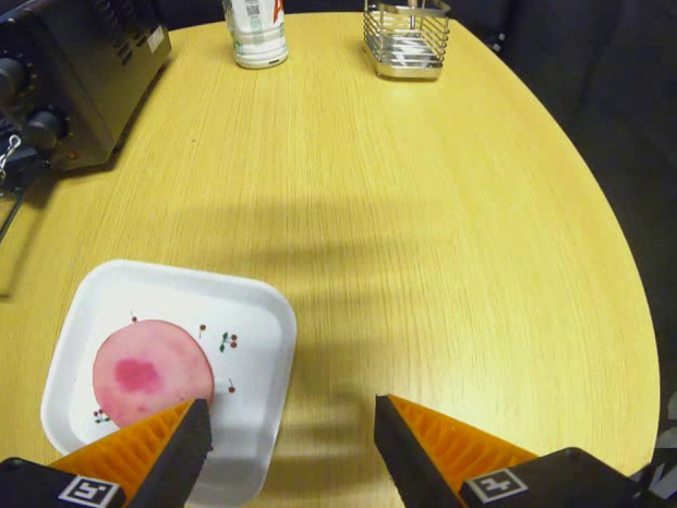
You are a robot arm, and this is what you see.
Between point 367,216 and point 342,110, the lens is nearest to point 367,216.
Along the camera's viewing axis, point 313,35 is 403 mm out.
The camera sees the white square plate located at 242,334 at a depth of 197 mm.
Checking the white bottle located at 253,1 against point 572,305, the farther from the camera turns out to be the white bottle located at 253,1.
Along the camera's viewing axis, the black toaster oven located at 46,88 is 170 mm out.
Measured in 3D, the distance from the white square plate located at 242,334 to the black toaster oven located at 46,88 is 255 mm.
